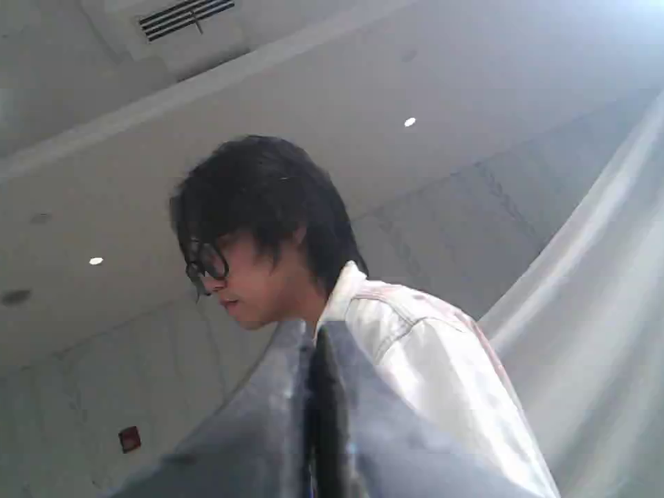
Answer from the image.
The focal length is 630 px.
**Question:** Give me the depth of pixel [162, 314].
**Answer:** 411.8 cm.

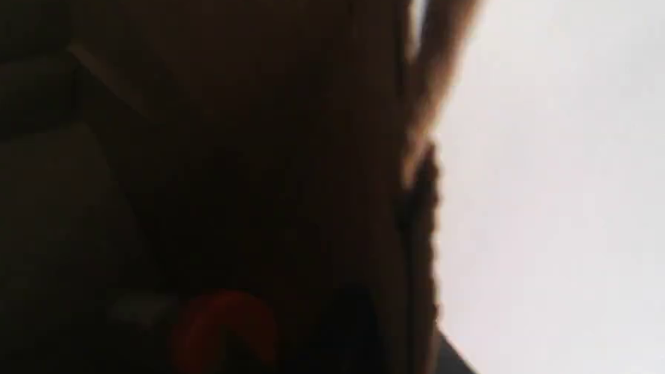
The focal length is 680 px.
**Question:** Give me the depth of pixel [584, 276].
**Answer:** 31.2 cm.

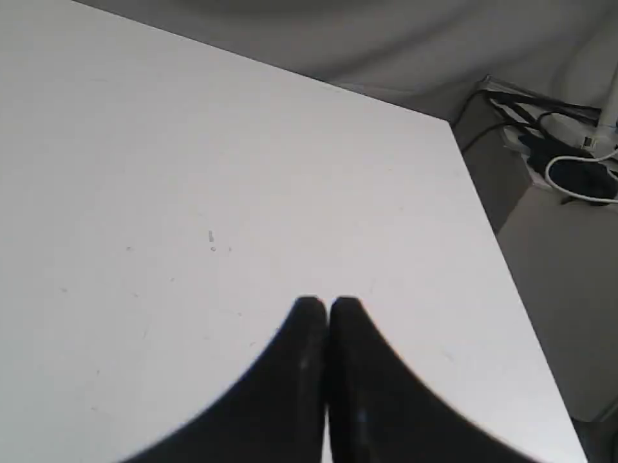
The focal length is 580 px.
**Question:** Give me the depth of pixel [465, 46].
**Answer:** 95.3 cm.

